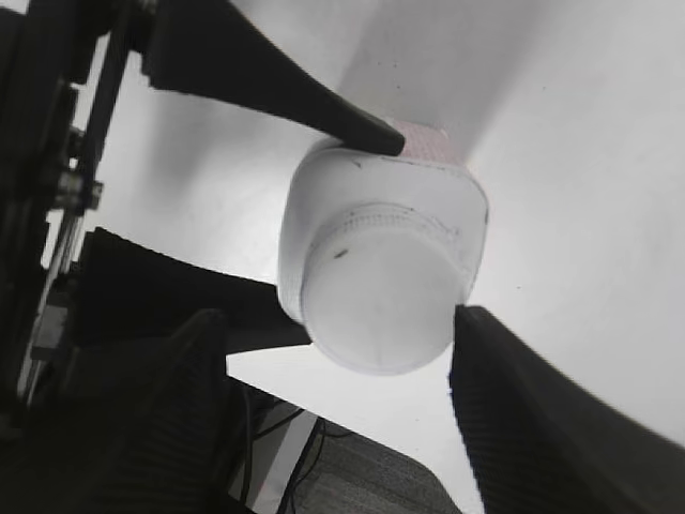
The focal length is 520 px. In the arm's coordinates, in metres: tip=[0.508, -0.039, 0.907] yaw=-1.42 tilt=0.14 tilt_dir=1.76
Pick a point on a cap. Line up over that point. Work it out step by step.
Cap: pixel (380, 305)
Spot straight below the gripper: (340, 344)
Gap right in the picture ≈ 0.010 m
Gap up in the picture ≈ 0.010 m
Picture right, in the arm's axes = (cos(yaw), sin(yaw)) = (cos(-1.42), sin(-1.42)) = (0.150, -0.989)
Picture up, in the arm's axes = (-sin(yaw), cos(yaw)) = (0.989, 0.150)
Move = gap right × picture right + gap up × picture up = 0.010 × (0.150, -0.989) + 0.010 × (0.989, 0.150) = (0.011, -0.008) m
Goal = tip + move = (0.508, -0.039) + (0.011, -0.008) = (0.519, -0.047) m
Distance to move = √(0.011² + (-0.008)²) = 0.014 m
Lined up before moving (within 0.02 m)? 0.014 < 0.02, so yes
